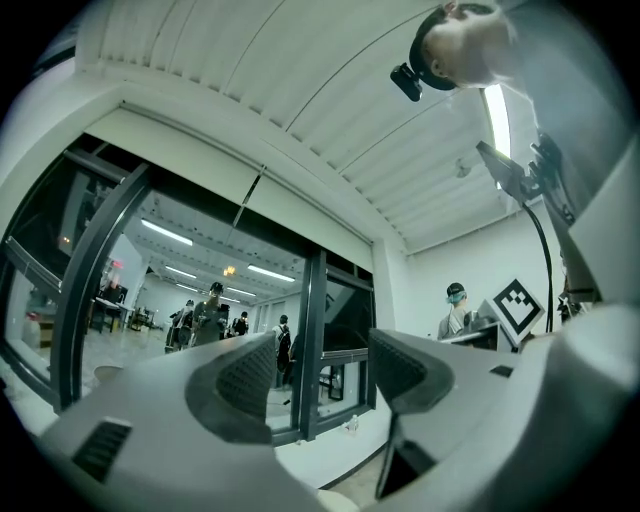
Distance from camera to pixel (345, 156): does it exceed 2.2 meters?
no
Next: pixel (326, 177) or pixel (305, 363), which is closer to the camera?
Pixel (305, 363) is closer.
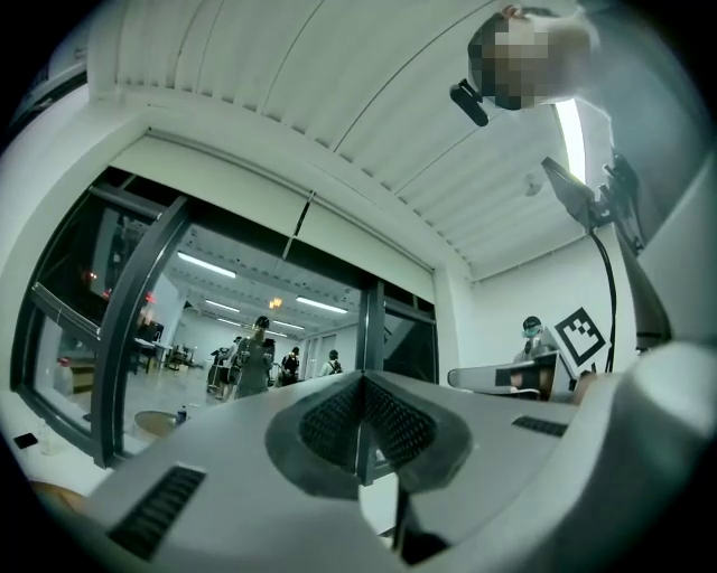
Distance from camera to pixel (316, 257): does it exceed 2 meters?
no
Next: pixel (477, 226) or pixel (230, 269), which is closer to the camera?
Pixel (477, 226) is closer.
